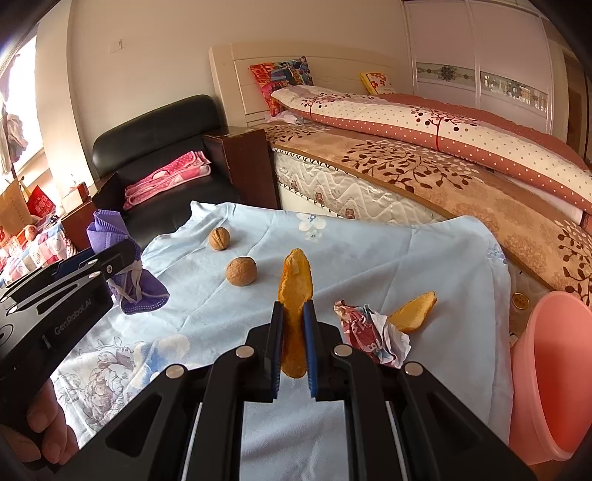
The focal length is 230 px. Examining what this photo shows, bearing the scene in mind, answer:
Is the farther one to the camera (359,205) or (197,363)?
(359,205)

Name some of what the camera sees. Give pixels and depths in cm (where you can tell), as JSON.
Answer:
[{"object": "mask", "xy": [143, 292], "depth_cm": 14.4}, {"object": "crumpled red-and-white wrapper", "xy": [365, 335], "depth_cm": 19.0}, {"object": "bed", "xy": [444, 155], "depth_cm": 51.4}, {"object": "pink bin", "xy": [555, 374]}]

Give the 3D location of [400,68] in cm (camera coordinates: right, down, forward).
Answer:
(117.3, -201.3, 168.9)

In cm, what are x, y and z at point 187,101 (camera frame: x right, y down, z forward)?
(-62.2, -87.0, 101.1)

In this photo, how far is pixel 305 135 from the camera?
82.0cm

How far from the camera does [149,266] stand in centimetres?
30.8

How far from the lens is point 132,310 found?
0.13 meters

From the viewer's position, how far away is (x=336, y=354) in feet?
0.25

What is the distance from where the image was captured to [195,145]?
107.0 centimetres

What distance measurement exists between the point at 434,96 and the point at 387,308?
113.18 inches

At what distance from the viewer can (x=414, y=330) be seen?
0.623ft

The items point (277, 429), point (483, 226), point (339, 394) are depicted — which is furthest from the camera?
point (483, 226)

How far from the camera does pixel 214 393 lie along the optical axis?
5.5 centimetres

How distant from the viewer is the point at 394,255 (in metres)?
0.28

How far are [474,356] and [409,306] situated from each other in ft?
0.30

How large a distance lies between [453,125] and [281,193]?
0.76m

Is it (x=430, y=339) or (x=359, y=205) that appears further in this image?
(x=359, y=205)

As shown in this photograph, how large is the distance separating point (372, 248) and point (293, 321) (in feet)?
0.68
